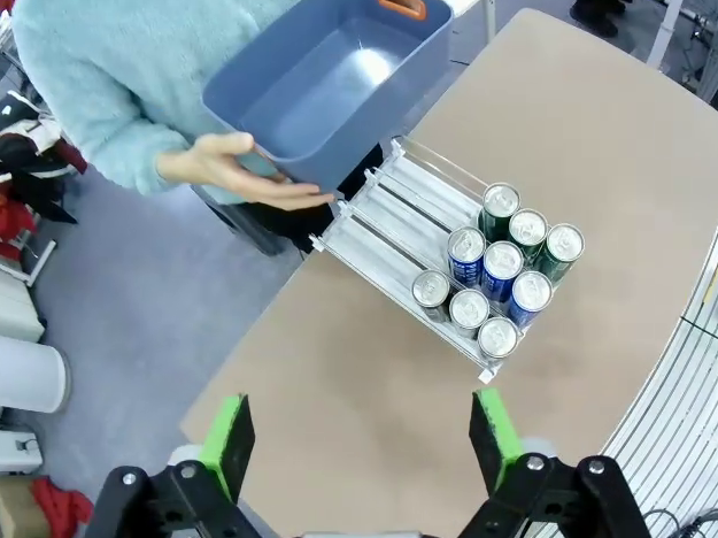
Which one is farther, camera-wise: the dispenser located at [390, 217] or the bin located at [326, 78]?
The dispenser is further.

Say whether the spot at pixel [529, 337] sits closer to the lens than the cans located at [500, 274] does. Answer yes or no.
no

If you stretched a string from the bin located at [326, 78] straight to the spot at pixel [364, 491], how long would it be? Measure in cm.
I'd say 62.6 cm.

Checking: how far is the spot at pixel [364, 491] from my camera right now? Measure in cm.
60.3 cm or so.

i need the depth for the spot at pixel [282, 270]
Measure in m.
Maybe 1.761 m.

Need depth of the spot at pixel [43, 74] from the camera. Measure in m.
It's about 0.372 m away.

